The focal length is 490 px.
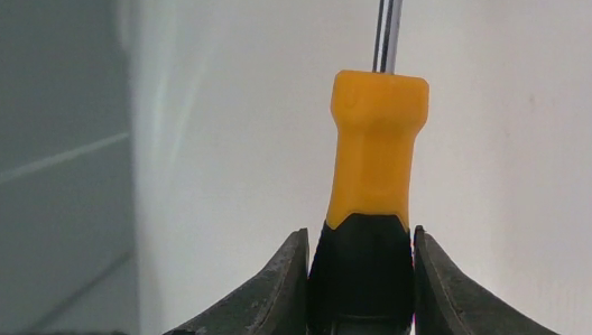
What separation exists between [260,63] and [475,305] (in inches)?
8.24

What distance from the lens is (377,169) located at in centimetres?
12.0

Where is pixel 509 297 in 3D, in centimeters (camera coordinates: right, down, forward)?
(12.9, 7.9, 27.4)

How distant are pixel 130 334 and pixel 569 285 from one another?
26.5cm

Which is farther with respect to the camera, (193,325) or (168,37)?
(168,37)

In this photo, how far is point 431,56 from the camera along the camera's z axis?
0.823 feet

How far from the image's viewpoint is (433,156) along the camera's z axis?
0.864 feet

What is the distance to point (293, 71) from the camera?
267mm

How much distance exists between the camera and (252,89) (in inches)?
10.79

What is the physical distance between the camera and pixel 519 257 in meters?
0.267

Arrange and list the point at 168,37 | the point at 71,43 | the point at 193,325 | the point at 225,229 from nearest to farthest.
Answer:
the point at 193,325, the point at 71,43, the point at 168,37, the point at 225,229

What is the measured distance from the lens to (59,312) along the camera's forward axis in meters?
0.230

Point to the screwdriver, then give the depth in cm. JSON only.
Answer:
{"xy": [371, 176], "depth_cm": 12.0}

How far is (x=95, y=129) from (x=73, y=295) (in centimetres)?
7.9

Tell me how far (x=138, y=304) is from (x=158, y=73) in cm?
14.2

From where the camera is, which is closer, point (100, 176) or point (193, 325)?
point (193, 325)

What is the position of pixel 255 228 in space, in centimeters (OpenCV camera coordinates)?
(-2.3, 3.6, 29.4)

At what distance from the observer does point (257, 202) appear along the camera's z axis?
11.41 inches
